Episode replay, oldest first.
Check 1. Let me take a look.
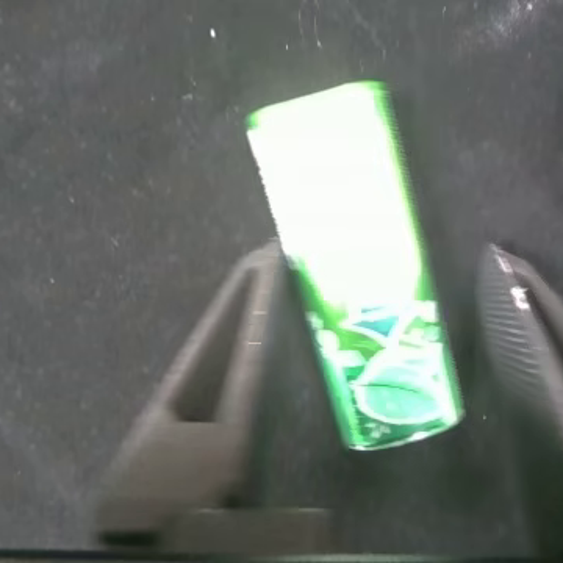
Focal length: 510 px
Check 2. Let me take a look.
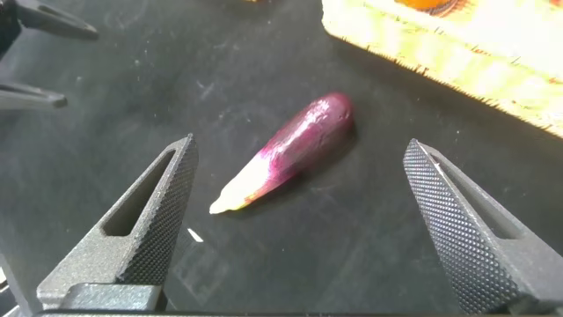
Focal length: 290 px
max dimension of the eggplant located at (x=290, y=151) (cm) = 16.4
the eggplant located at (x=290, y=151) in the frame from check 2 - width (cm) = 4.0
